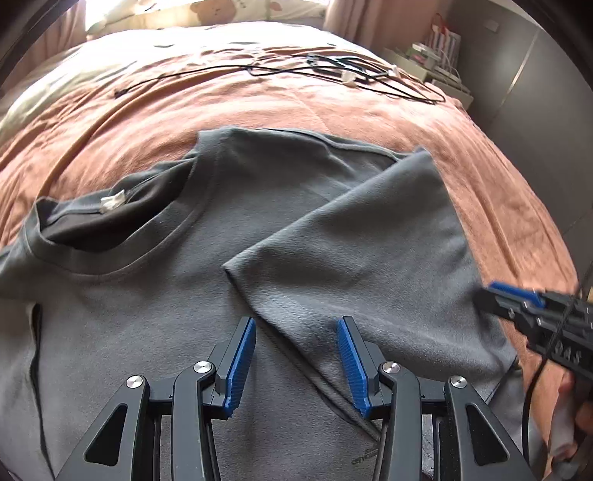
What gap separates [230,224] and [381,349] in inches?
4.75

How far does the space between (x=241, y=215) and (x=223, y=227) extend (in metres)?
0.015

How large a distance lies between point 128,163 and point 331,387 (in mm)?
229

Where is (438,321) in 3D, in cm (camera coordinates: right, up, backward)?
(9.4, -5.1, -12.9)

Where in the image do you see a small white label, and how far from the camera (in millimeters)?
(113,199), 141 millimeters

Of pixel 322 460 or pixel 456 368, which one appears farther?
pixel 456 368

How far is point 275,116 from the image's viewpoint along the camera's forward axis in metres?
0.212

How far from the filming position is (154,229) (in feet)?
0.448

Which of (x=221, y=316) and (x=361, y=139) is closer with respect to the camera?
(x=221, y=316)

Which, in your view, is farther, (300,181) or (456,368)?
(300,181)

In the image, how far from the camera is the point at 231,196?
0.528 feet

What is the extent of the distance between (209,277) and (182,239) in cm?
3.3

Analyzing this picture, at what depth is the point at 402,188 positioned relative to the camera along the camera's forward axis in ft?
0.541

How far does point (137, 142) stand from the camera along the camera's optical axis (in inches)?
6.89

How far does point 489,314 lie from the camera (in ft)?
0.428

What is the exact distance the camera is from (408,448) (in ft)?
0.123

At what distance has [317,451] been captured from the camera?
3.54 inches

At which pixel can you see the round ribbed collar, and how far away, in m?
(139, 259), 0.131 m

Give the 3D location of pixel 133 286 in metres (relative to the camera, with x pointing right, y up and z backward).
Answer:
(-0.105, -0.027, -0.124)
